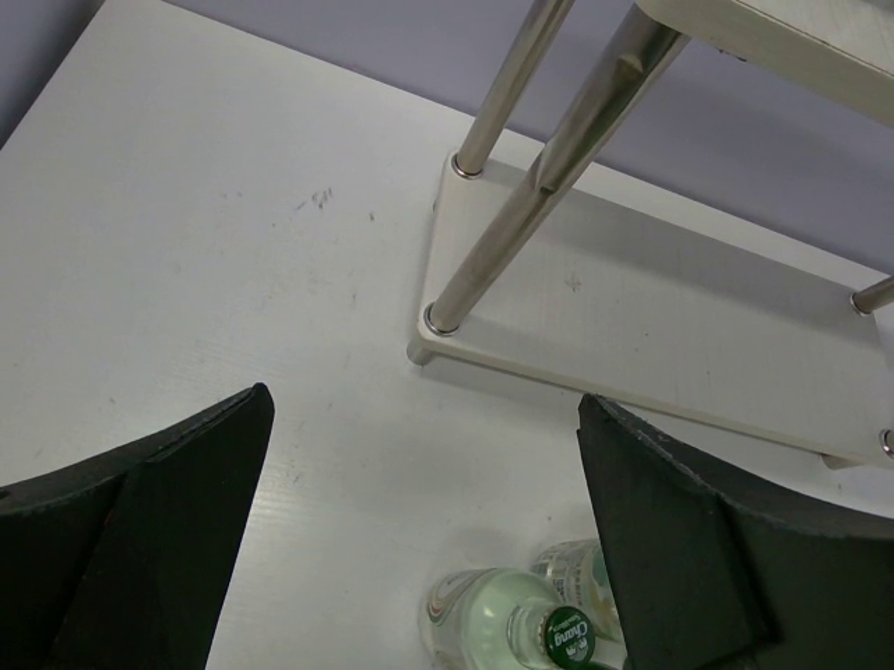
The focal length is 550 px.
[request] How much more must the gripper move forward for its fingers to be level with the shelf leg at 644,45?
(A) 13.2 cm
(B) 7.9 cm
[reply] A
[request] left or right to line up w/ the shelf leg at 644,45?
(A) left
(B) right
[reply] B
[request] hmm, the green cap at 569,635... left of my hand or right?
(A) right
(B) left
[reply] A
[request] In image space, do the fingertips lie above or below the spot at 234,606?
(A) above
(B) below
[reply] A
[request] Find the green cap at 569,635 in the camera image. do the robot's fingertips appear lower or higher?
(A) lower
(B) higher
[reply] B
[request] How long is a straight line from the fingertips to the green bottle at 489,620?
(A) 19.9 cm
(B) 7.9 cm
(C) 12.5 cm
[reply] A
